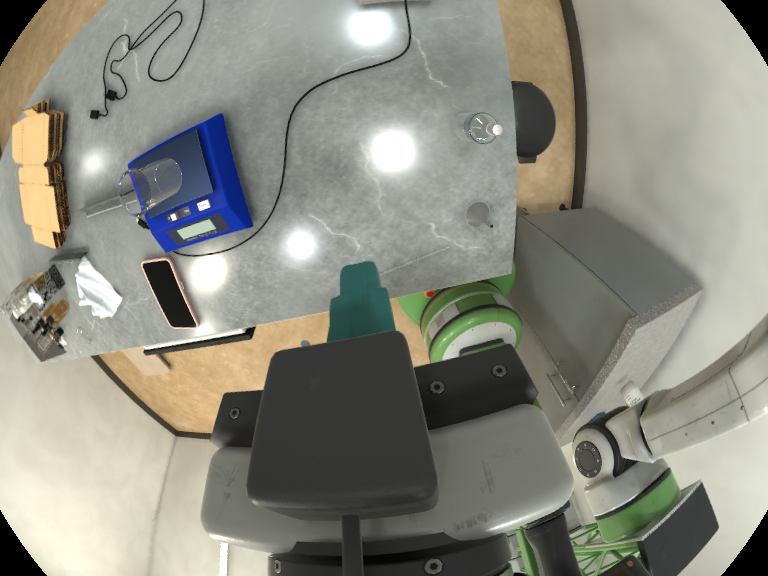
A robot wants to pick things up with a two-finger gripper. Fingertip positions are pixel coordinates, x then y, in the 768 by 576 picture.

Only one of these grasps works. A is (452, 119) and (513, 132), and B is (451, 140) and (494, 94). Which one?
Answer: A

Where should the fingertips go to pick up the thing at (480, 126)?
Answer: [[481, 151], [483, 105]]

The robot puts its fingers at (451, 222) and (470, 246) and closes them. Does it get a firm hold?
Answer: No

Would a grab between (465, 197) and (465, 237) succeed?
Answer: No

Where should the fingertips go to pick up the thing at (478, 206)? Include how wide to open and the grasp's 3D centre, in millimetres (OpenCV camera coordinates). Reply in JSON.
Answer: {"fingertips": [[478, 196], [482, 237]], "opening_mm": 64, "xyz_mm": [137, -100, 355]}

